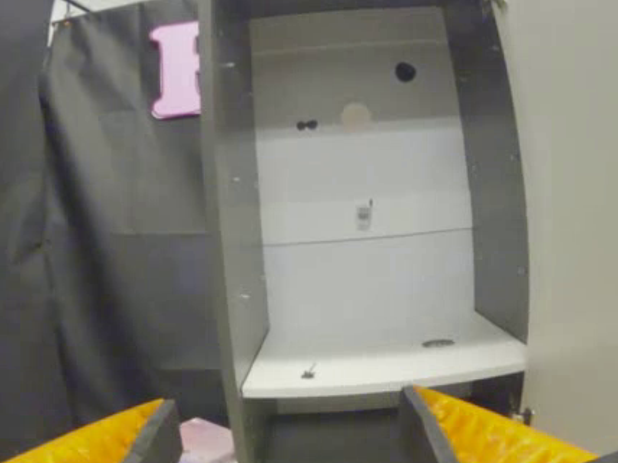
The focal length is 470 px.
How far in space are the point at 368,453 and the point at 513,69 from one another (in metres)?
0.662

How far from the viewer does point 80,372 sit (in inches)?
42.98

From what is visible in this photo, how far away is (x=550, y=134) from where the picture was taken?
1.402 ft

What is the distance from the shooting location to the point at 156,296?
1111 millimetres

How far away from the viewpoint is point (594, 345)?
1.226ft

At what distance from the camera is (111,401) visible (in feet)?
3.595

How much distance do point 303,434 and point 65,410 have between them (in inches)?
28.95

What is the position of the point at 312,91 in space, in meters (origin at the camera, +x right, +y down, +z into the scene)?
(0.008, -0.279, 0.778)

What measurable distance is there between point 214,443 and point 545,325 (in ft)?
2.103

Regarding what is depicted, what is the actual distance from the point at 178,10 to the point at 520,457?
1.430 metres

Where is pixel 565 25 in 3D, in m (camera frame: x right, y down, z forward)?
(0.254, -0.211, 0.352)

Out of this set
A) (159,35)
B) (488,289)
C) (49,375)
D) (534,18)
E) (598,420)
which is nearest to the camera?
(598,420)

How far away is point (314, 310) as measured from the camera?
2.597 feet

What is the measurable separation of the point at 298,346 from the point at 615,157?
0.530 m

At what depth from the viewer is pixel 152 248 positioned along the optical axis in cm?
111.7

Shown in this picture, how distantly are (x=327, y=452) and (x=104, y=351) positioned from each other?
0.702 metres

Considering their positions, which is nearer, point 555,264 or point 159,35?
point 555,264

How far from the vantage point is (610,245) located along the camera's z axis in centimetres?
34.9

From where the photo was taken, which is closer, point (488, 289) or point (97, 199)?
point (488, 289)

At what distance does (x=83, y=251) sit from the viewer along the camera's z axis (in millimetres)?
1106

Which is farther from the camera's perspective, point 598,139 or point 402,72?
point 402,72

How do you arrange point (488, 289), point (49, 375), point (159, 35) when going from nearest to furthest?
point (488, 289) < point (49, 375) < point (159, 35)

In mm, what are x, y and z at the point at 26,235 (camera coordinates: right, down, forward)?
(-720, 40, 1031)
